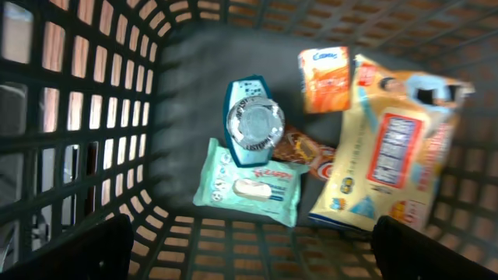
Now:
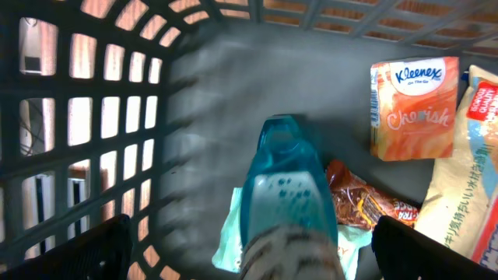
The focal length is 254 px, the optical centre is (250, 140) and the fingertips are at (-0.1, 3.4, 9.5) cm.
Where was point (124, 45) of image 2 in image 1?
[140, 28]
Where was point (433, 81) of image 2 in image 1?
[334, 60]
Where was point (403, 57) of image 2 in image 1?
[316, 46]
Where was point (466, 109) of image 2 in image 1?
[356, 80]
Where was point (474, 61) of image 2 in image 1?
[359, 51]
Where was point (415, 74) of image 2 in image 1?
[322, 56]
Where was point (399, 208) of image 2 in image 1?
[323, 147]
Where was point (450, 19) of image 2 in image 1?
[335, 21]
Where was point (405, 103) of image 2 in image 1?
[319, 74]
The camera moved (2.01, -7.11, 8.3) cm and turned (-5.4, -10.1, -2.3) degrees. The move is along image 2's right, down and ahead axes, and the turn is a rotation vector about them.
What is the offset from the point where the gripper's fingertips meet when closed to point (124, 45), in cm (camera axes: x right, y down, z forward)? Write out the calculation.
In image 1: (140, 28)
Lens distortion: small
Without the rotation = (140, 28) rotated by (5.4, 10.1, 2.3) degrees = (191, 2)
Disparity in x = 191 - 124 = 67 px
Pixels from centre = 191 - 250 = -59 px
Depth = (focal length * move right - pixels from centre * move ahead) / disparity = (254 * 2.01 - (-59) * 8.3) / 67 = (510.54 - (-489.7)) / 67 = 1000.24 / 67 = 14.9 cm
Right of the camera = (x - centre x) * depth / focal length = (124 - 250) * 14.9 / 254 = -7.4 cm
Down from the camera = (y - centre y) * depth / focal length = (45 - 140) * 14.9 / 254 = -5.6 cm
From the fingertips = (right, down, depth) - fingertips = (-7.4, -5.6, 14.9) - (-0.1, 3.4, 9.5) = (-7.3, -9.0, 5.4) cm
Would the fingertips close on that exact spot? no
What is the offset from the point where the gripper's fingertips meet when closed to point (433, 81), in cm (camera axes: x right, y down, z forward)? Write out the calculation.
In image 1: (334, 60)
Lens distortion: small
Without the rotation = (334, 60) rotated by (5.4, 10.1, 2.3) degrees = (396, 30)
Disparity in y = 30 - 81 = -51 px
Pixels from centre = 30 - 140 = -110 px
Depth = (focal length * move down - pixels from centre * move ahead) / disparity = (254 * (-7.11) - (-110) * 8.3) / (-51) = (-1805.94 - (-913)) / (-51) = -892.94 / (-51) = 17.5 cm
Right of the camera ~ 12.8 cm
Down from the camera ~ -4.2 cm
From the fingertips = (right, down, depth) - fingertips = (12.8, -4.2, 17.5) - (-0.1, 3.4, 9.5) = (12.9, -7.6, 8.0) cm
Would the fingertips close on that exact spot? no
